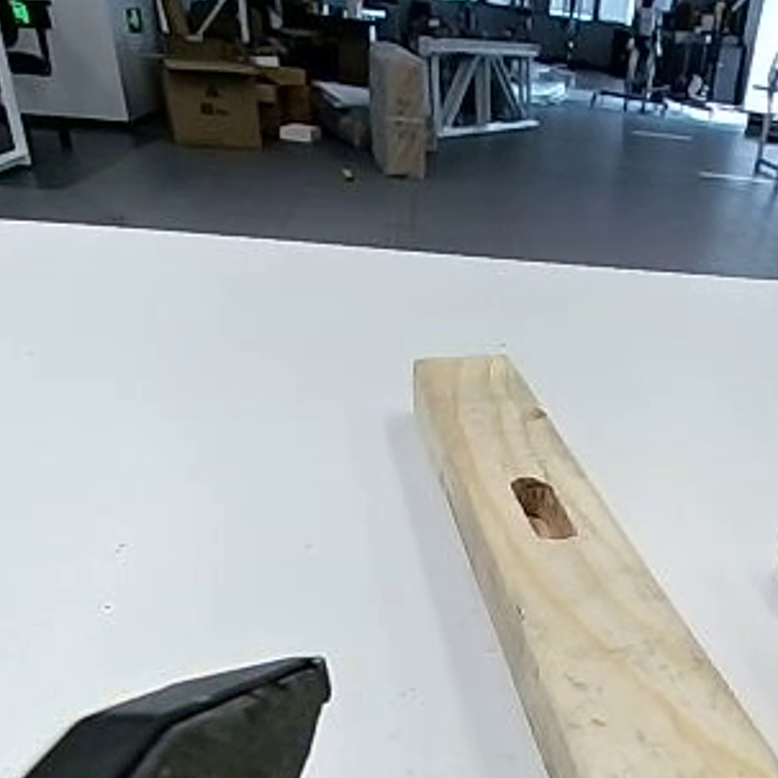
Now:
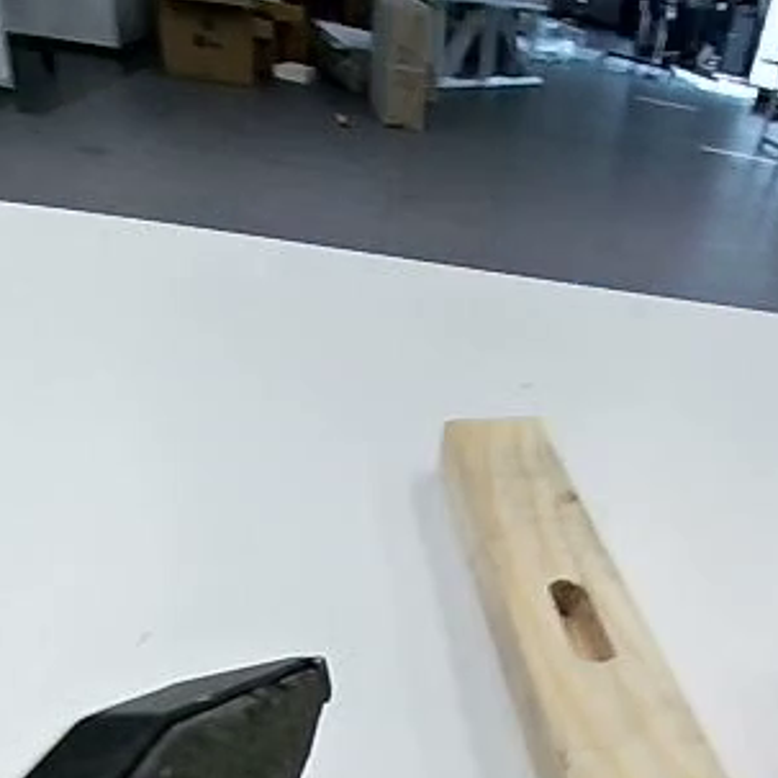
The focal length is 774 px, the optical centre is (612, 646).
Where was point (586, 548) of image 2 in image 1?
[552, 454]
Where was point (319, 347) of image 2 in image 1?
[301, 314]
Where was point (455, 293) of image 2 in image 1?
[437, 268]
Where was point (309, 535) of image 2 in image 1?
[284, 461]
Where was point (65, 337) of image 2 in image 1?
[57, 314]
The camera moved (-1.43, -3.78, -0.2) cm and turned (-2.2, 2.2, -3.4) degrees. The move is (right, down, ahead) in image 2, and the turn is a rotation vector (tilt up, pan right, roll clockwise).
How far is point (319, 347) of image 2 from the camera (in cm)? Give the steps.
In image 1: (301, 314)
Lens distortion: small
Without the rotation = (301, 314) rotated by (2.2, -2.2, 3.4) degrees = (282, 253)
Disparity in y = 253 − 347 = -94 px
Pixels from centre = 253 − 646 = -393 px
Depth = (focal length × move down − pixels from centre × move ahead) ÷ disparity = (774 × (-3.78) − (-393) × (-0.2)) ÷ (-94) = (-2925.72 − 78.6) ÷ (-94) = -3004.32 ÷ (-94) = 32.0 cm
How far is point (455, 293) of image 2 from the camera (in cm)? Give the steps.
In image 1: (437, 268)
Lens distortion: small
Without the rotation = (437, 268) rotated by (2.2, -2.2, 3.4) degrees = (426, 216)
Disparity in y = 216 − 293 = -77 px
Pixels from centre = 216 − 646 = -430 px
Depth = (focal length × move down − pixels from centre × move ahead) ÷ disparity = (774 × (-3.78) − (-430) × (-0.2)) ÷ (-77) = (-2925.72 − 86) ÷ (-77) = -3011.72 ÷ (-77) = 39.1 cm
